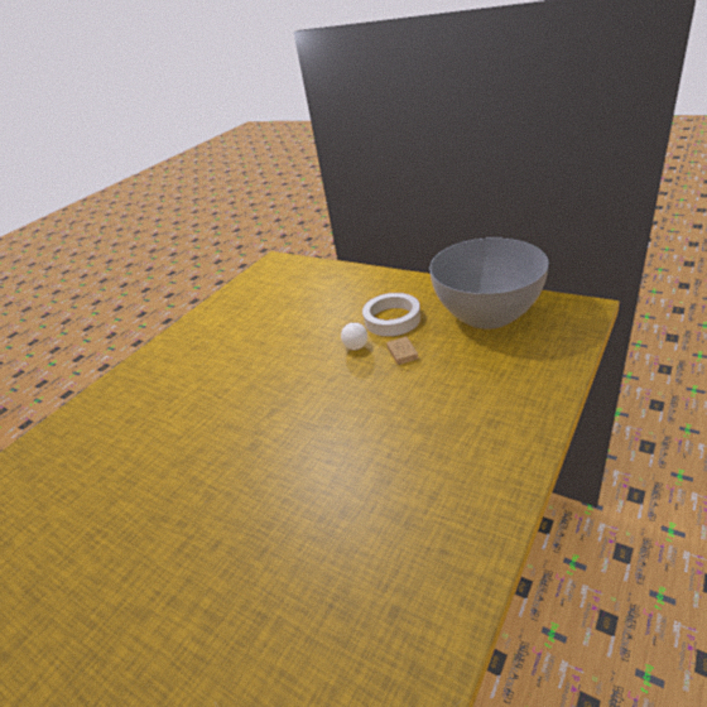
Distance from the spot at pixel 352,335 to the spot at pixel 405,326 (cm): 9.9
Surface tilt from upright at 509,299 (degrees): 7
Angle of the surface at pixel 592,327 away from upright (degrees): 90
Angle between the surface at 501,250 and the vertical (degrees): 10
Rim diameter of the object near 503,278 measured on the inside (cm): 18.0
